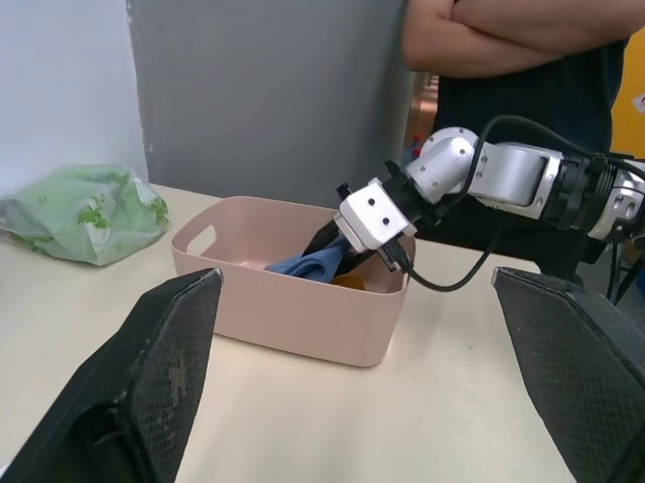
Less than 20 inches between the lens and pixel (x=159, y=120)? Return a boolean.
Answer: False
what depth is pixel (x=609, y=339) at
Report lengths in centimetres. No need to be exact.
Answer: I'd say 6 centimetres.
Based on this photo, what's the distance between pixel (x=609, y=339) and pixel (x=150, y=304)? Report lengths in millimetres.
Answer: approx 77 millimetres
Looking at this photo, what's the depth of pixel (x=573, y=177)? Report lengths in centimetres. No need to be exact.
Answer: About 32 centimetres from the camera.
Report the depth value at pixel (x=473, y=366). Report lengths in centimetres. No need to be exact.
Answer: Approximately 40 centimetres.
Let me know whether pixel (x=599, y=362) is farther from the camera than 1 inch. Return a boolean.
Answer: True
